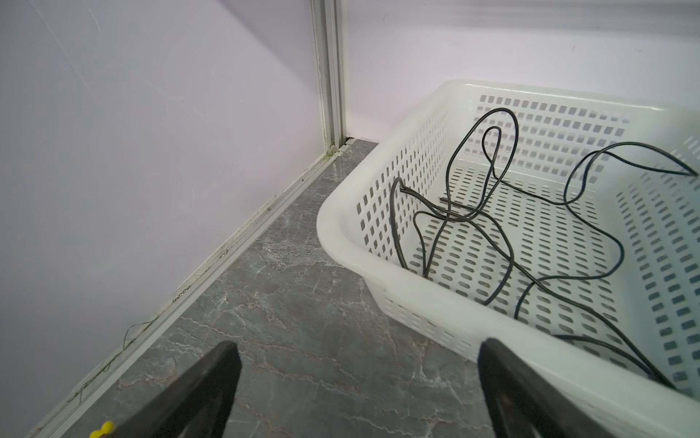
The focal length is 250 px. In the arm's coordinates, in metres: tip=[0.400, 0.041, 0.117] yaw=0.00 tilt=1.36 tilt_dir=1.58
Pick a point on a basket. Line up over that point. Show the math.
Basket: pixel (642, 204)
Where the gripper would land: (354, 434)
Error right in the image: about 0.294 m
Error up in the image: about 0.157 m
Image right, in the arm's axes = (cos(yaw), sin(yaw)) = (cos(0.00), sin(0.00)) = (1.000, 0.000)
Image up, in the arm's axes = (-sin(yaw), cos(yaw)) = (0.000, 1.000)
Move = error right * image right + error up * image up = 0.294 * (1.000, 0.000) + 0.157 * (0.000, 1.000) = (0.294, 0.157) m
Target = tip + move = (0.400, 0.041) + (0.294, 0.157) = (0.694, 0.198) m
Length of the move = sqrt(0.294^2 + 0.157^2) = 0.333 m
Lined up already (within 0.02 m)? 0.333 >= 0.02, so no
